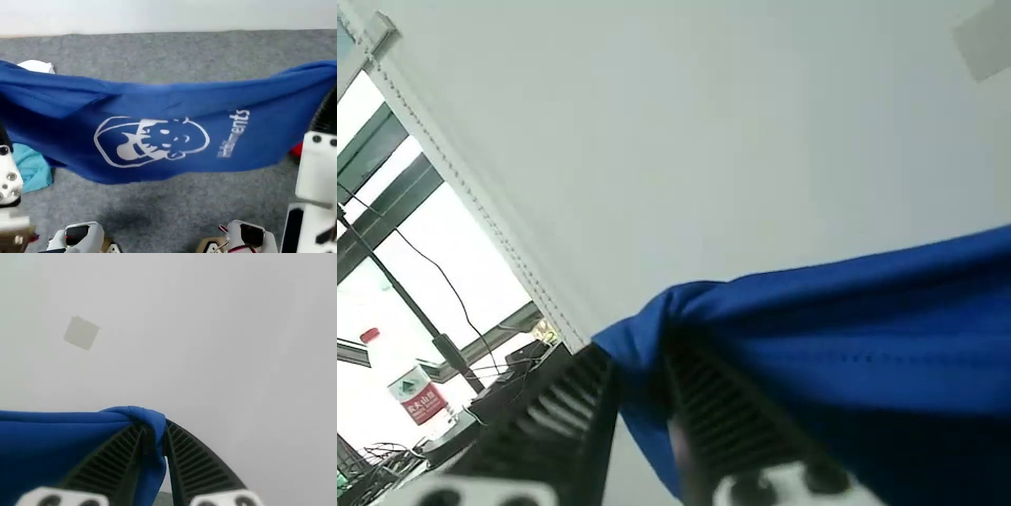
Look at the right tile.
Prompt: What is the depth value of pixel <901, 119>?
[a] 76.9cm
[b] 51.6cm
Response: b

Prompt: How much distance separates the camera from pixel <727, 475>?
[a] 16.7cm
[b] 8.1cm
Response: b

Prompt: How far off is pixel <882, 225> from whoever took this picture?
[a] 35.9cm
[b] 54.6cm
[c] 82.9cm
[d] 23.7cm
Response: b

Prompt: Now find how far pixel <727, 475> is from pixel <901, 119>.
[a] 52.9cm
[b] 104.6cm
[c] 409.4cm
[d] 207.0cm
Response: a

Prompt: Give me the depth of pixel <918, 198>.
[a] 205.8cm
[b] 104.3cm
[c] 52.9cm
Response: c

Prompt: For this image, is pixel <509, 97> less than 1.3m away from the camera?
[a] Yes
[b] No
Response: a

